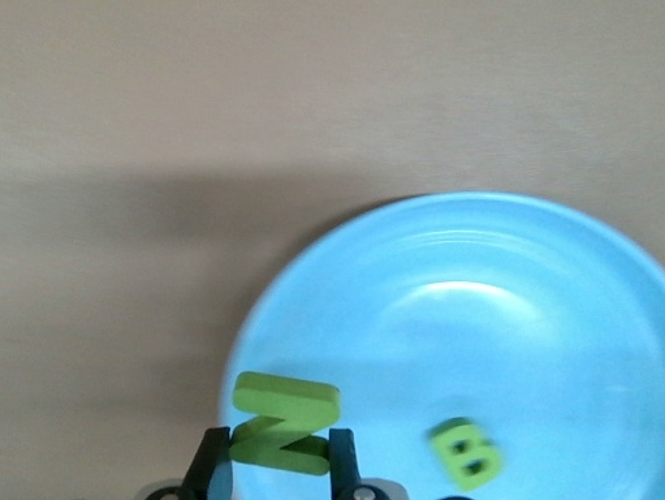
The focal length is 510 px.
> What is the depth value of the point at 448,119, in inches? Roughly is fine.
9 in
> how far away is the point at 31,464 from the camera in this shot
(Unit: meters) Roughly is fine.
0.24 m
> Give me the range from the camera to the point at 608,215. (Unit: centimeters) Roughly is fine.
22 cm
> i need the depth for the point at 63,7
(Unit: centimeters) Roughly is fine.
21 cm
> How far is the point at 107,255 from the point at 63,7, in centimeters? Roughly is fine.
11 cm
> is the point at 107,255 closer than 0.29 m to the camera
yep
